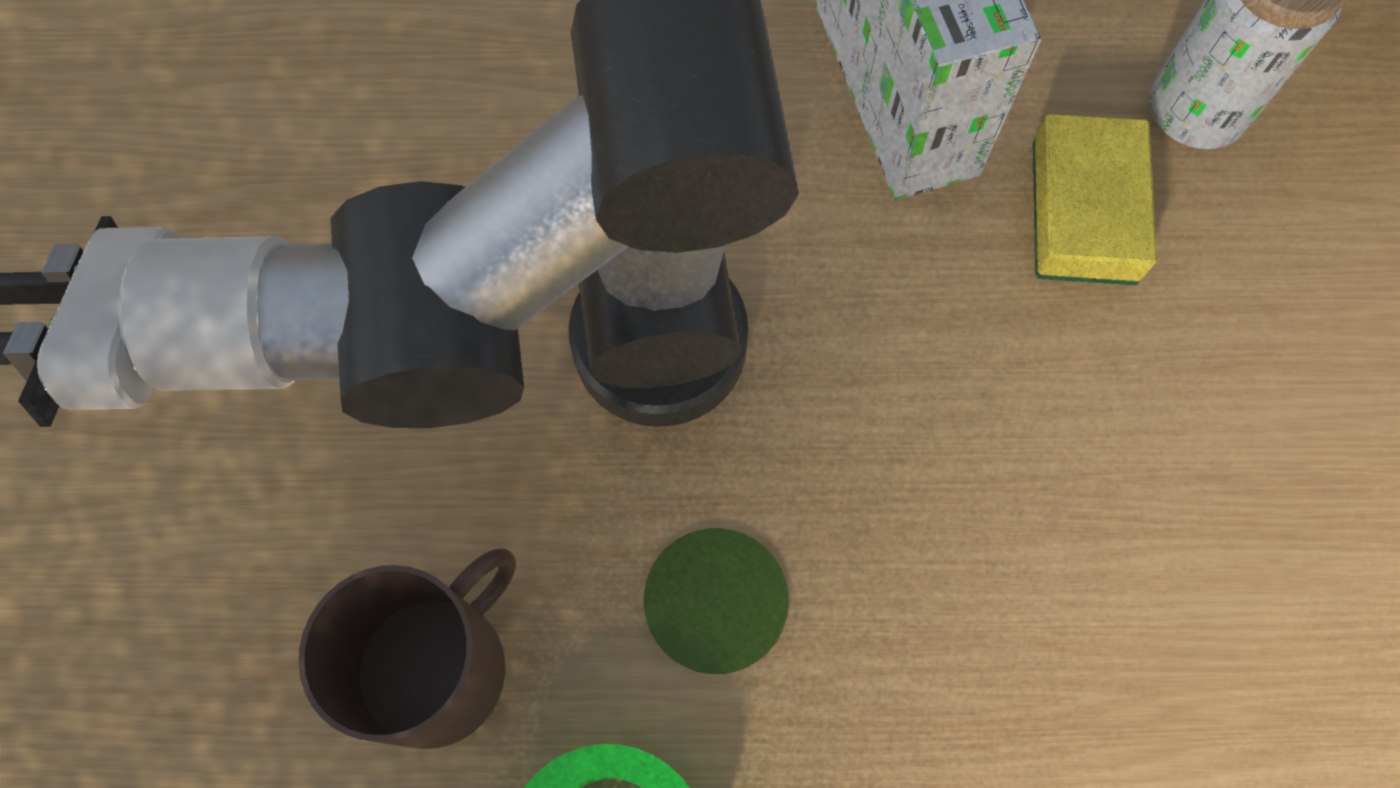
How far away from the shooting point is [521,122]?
2.728ft

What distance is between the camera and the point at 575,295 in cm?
79.0

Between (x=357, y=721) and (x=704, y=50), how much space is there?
0.41 meters

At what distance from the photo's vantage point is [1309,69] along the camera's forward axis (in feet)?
2.77

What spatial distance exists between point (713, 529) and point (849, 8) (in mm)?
353

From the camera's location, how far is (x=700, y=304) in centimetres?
64.5

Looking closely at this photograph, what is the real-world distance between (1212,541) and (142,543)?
661 mm

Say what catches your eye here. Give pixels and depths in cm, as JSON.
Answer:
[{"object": "mug", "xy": [406, 654], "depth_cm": 71.2}]

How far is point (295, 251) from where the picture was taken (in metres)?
0.57

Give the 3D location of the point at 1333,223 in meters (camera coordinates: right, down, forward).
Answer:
(0.428, -0.115, 0.806)

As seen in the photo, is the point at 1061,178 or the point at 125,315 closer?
the point at 125,315

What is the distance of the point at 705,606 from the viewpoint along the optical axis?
2.365ft

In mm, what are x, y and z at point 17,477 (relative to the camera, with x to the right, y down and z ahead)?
(-430, 53, 751)

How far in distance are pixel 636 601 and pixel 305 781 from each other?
0.712 ft

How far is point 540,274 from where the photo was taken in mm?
531

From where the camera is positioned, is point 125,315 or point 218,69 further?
point 218,69

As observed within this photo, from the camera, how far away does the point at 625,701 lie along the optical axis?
0.71 metres

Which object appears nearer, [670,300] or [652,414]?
[670,300]
